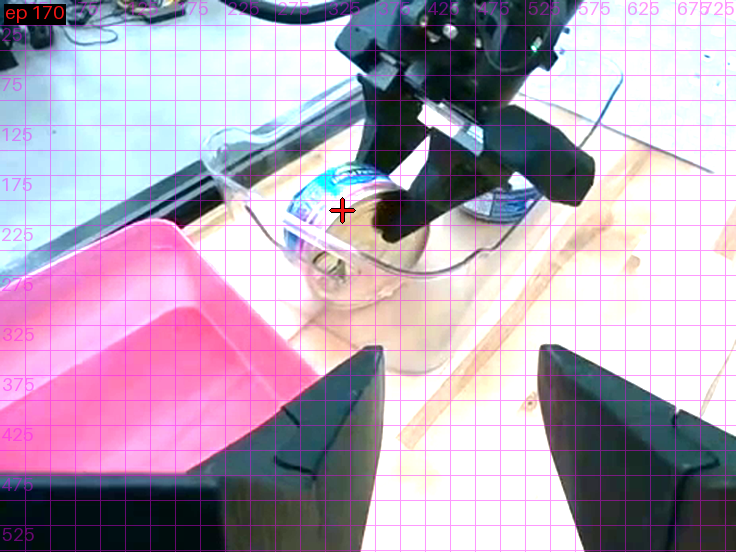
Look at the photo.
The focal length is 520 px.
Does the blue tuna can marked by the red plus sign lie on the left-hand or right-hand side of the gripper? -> left
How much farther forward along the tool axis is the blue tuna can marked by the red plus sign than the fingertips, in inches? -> 7.1 inches
